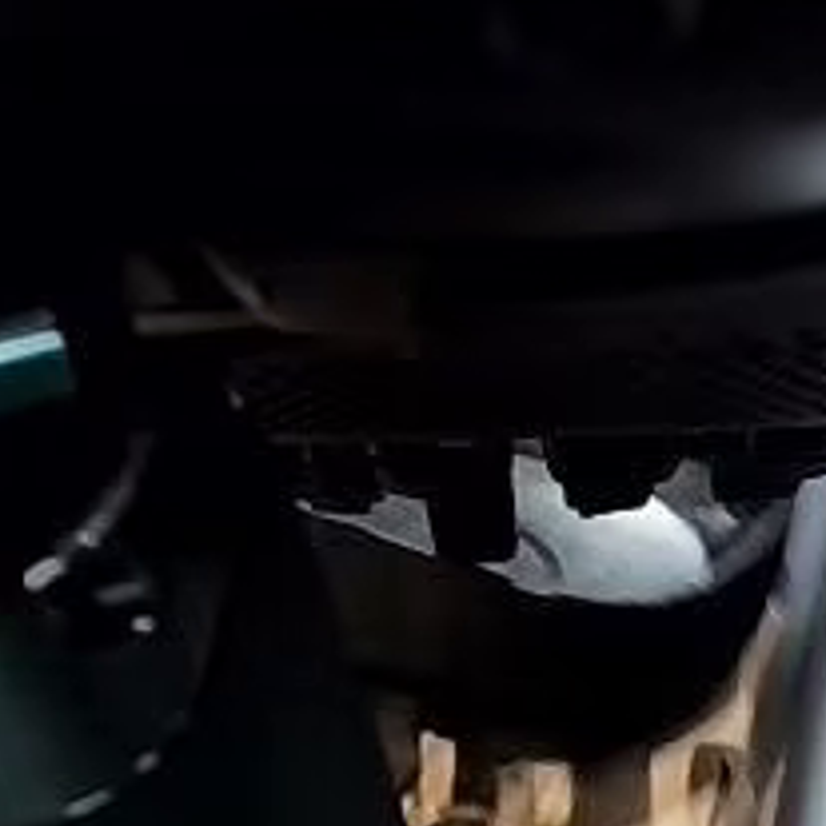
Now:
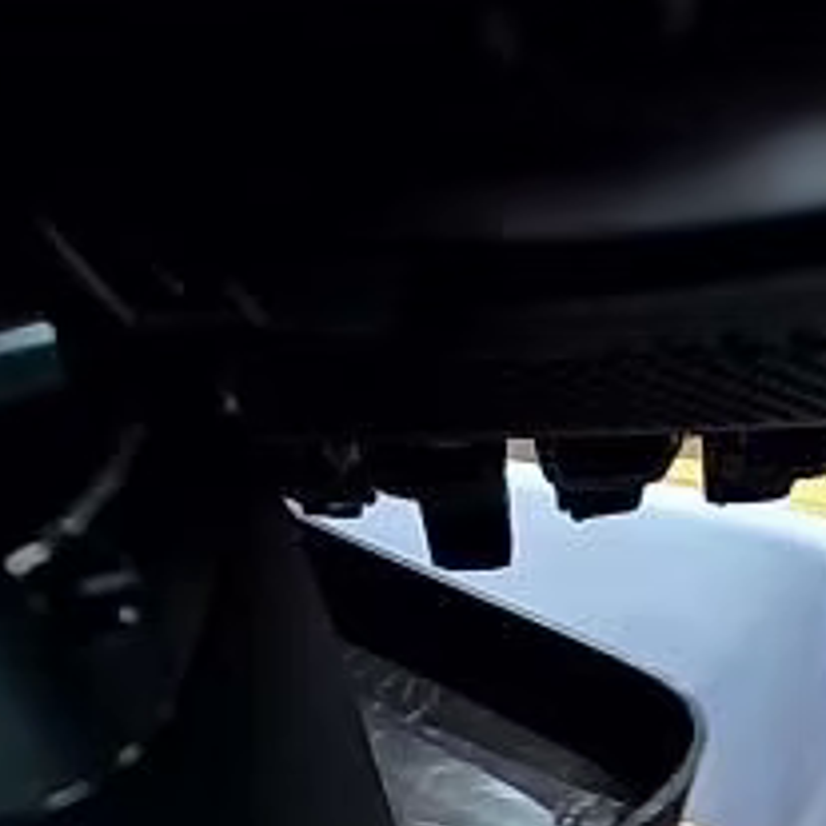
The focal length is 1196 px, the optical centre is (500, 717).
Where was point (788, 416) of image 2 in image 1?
on the gripper
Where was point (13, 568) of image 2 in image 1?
on the gripper
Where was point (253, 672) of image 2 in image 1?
on the gripper
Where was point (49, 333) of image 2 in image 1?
on the gripper
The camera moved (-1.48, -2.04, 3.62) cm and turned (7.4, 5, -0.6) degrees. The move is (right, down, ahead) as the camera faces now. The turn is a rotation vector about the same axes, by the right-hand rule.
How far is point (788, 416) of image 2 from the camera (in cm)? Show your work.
Same point in image 1: it moves with the camera, so can't triangulate
Depth by eye ≈ 7.5 cm
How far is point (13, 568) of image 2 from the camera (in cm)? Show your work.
Same point in image 1: it moves with the camera, so can't triangulate
Depth by eye ≈ 5.2 cm
